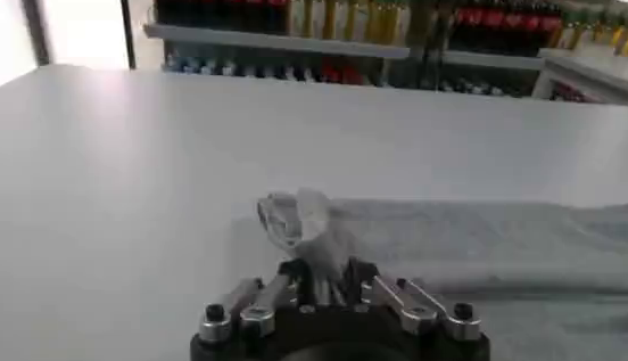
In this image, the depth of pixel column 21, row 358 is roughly 16.3 cm.
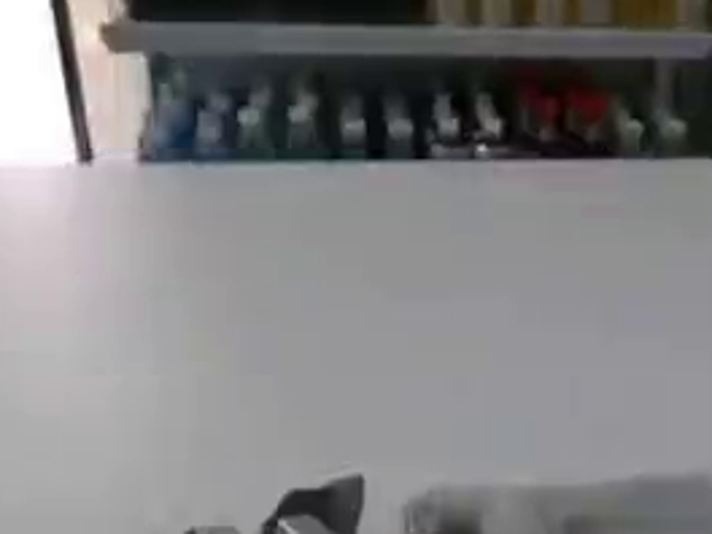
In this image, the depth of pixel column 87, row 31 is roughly 134.2 cm.
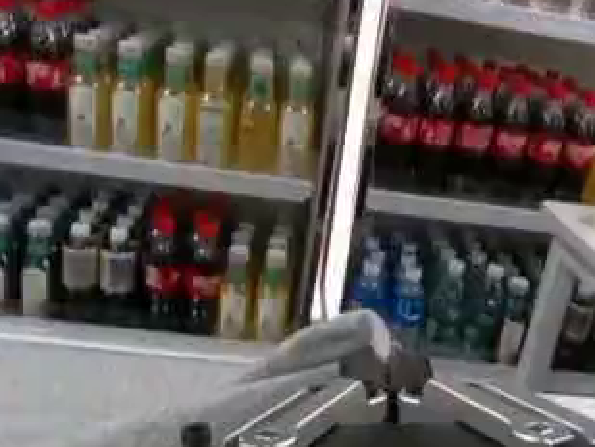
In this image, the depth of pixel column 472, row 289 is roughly 122.6 cm.
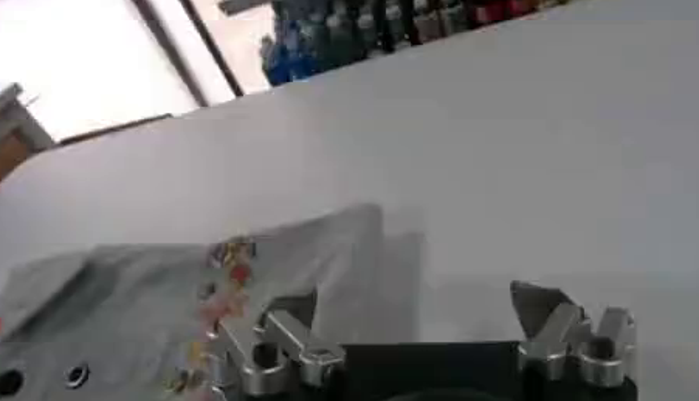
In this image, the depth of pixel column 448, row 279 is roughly 26.9 cm.
